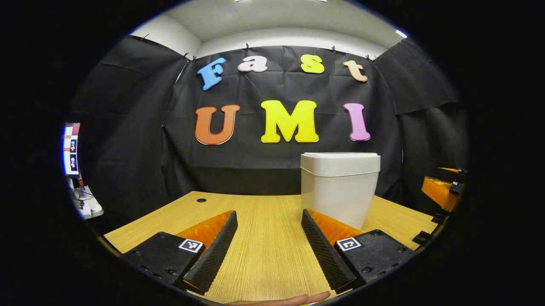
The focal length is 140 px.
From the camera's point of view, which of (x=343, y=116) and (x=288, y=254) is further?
(x=343, y=116)

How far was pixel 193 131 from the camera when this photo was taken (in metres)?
0.77

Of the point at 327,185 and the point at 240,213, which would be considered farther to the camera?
the point at 240,213

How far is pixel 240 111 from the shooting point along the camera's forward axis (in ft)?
2.54

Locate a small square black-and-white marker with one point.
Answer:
(190, 245)

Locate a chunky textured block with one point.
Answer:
[159,257]

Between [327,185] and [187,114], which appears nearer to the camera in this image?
[327,185]

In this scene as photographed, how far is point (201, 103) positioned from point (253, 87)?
0.37 meters

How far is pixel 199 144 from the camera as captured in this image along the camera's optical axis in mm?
760

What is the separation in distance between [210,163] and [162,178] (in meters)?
0.39

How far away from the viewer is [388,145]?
0.67 meters

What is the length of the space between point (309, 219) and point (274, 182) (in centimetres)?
63.8

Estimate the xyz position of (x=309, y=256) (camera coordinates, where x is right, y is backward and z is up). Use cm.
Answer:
(9.1, -23.4, -27.7)

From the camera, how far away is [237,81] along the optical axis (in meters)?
0.78

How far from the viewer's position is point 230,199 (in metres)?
0.66

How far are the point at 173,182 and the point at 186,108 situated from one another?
57.7cm

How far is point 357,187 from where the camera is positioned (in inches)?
10.45

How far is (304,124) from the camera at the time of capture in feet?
2.49

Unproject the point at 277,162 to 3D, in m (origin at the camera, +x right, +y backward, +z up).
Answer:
(0.029, -0.754, -0.042)
